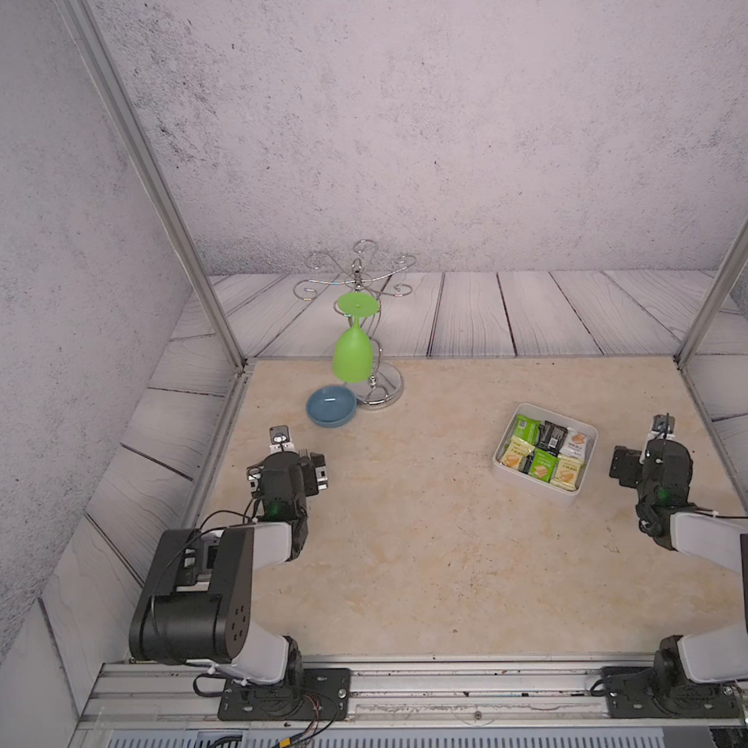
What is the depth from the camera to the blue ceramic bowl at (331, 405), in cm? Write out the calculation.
Opposite edges: (306, 405), (356, 405)
Physical size ≈ 12.4 cm
Size in the image = 356 - 306 = 50 px
Focal length ≈ 470 px
Distance from the camera = focal length * physical size / size in the image = 470 * 12.4 / 50 = 116.6 cm
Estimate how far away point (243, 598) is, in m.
0.481
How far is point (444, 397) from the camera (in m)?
1.160
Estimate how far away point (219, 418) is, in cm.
117.7
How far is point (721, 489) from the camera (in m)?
0.996
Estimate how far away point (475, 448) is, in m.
1.060
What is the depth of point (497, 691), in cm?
76.0
